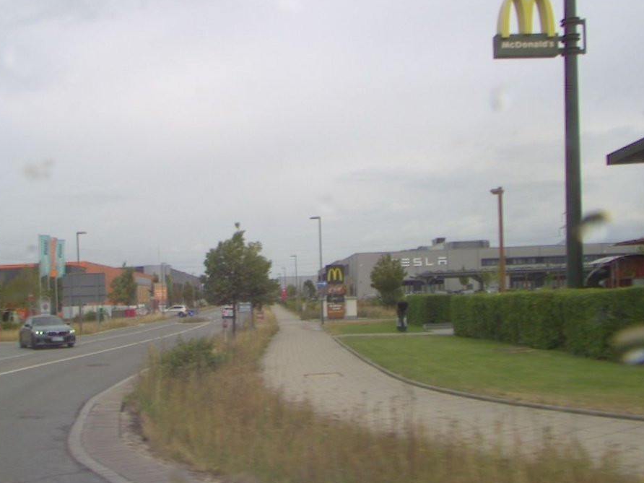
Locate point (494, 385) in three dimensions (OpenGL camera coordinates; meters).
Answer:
(2.86, -2.38, -12.44)

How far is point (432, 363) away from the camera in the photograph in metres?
16.8

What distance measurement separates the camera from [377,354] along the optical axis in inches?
796

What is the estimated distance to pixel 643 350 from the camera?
1474 cm

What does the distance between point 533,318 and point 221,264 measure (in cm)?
1536

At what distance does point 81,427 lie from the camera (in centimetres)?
991

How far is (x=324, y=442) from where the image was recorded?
7.89 m

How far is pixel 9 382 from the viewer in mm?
16198

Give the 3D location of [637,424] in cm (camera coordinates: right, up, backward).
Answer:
(359, -206, -871)

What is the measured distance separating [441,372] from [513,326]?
8.12m

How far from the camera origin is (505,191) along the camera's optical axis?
104 ft

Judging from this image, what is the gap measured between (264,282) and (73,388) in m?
16.8

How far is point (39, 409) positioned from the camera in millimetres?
11592

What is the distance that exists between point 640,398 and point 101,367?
14.5m

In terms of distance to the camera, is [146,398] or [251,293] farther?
[251,293]

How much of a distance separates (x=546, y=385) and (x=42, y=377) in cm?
1211

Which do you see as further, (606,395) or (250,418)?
(606,395)

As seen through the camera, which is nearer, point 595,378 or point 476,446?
point 476,446

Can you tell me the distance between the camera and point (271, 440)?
8.35 meters

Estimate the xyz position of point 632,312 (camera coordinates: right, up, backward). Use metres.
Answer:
(5.95, -1.40, -14.93)

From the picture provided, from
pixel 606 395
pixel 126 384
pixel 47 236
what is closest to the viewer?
pixel 606 395

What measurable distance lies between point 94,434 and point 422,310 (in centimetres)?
3105

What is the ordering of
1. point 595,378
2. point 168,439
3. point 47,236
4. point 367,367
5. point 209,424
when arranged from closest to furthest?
point 209,424
point 168,439
point 595,378
point 367,367
point 47,236
